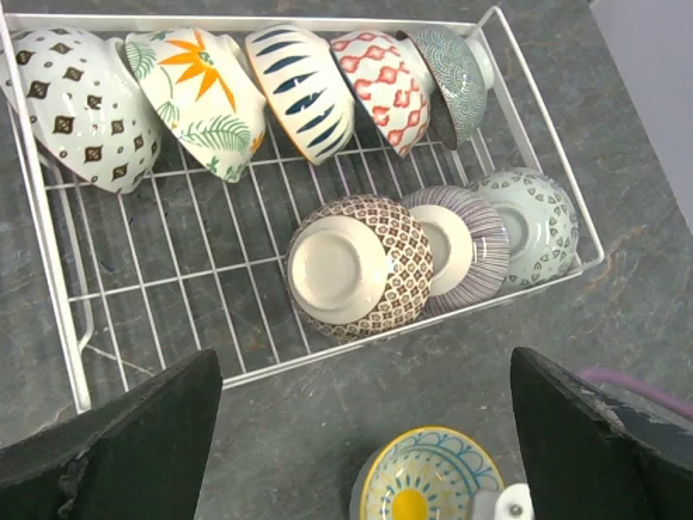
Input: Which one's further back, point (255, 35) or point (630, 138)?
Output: point (630, 138)
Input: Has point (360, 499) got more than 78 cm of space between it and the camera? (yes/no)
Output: No.
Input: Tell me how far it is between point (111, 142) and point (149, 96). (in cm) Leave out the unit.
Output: 3.8
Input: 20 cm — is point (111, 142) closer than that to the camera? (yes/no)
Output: No.
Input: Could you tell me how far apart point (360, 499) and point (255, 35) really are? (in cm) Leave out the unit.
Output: 34.5
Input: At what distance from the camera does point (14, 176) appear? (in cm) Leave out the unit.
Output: 43.1
